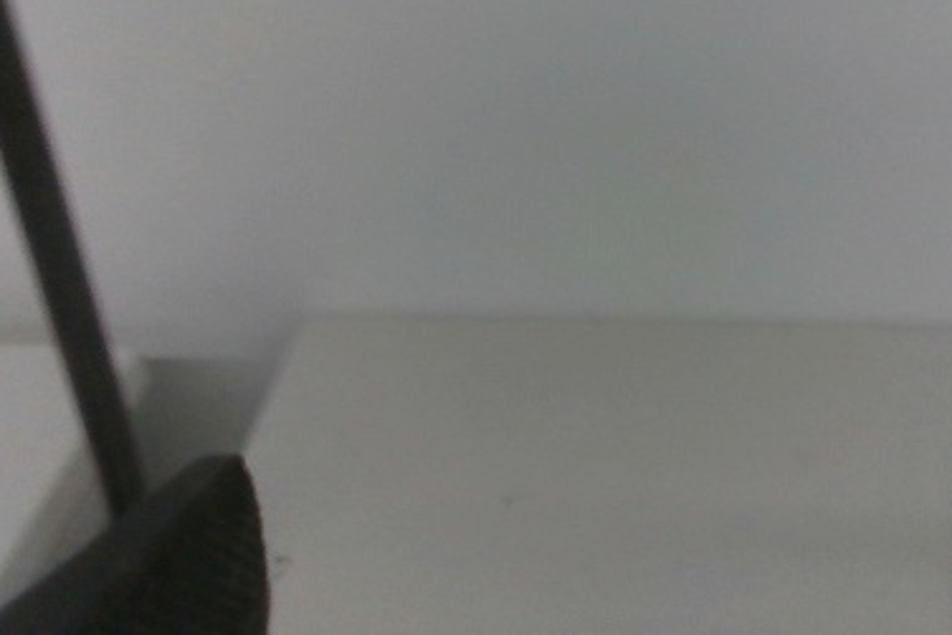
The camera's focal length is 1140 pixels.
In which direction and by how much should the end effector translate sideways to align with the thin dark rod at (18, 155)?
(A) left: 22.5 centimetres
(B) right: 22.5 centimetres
A
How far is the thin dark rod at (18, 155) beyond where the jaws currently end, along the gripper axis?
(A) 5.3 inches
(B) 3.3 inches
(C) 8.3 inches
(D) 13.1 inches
D
